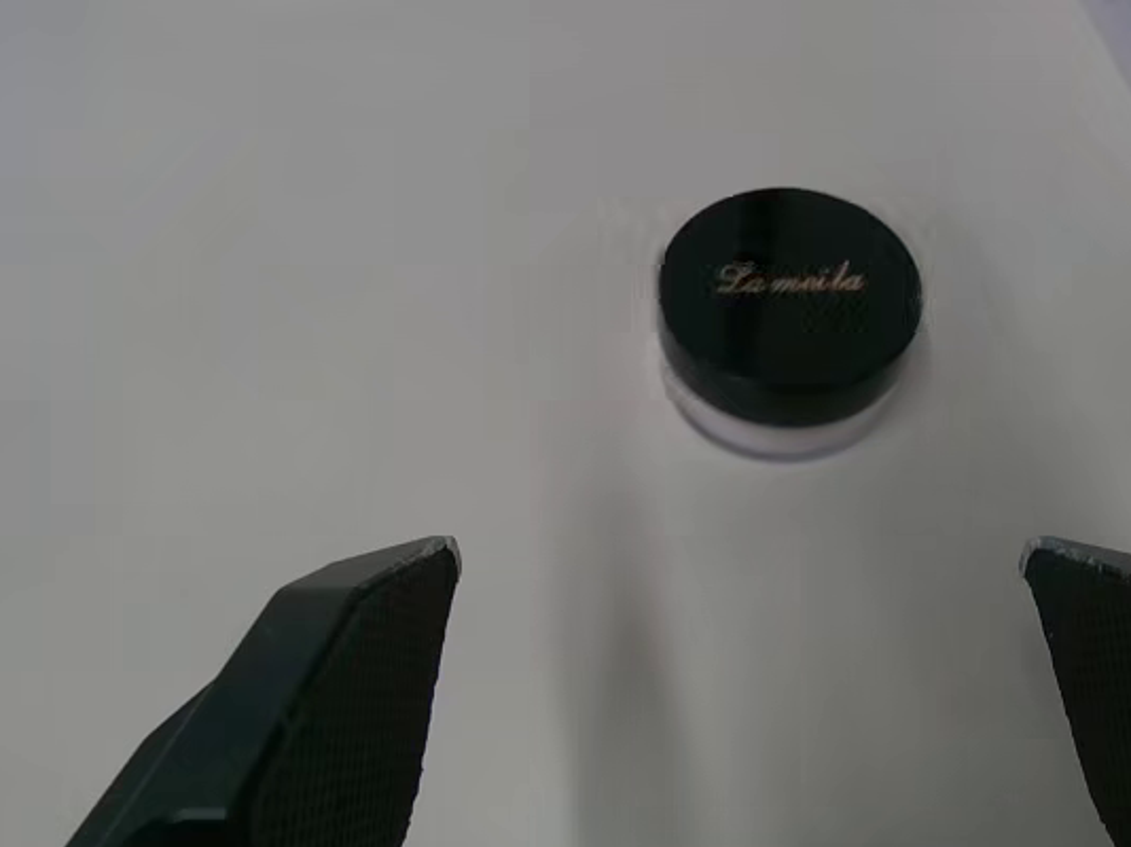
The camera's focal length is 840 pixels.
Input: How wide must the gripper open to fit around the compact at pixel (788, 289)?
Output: 4.9 cm
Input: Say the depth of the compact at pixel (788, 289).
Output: Around 16.4 cm.
